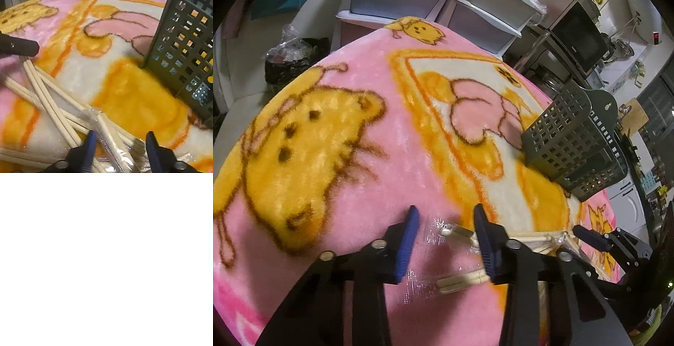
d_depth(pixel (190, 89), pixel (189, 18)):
43 millimetres
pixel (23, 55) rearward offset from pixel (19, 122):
25 millimetres
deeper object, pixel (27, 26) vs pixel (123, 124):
Pixel (27, 26)
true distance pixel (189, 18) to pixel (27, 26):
240 millimetres
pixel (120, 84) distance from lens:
177 millimetres
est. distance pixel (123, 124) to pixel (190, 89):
92 millimetres
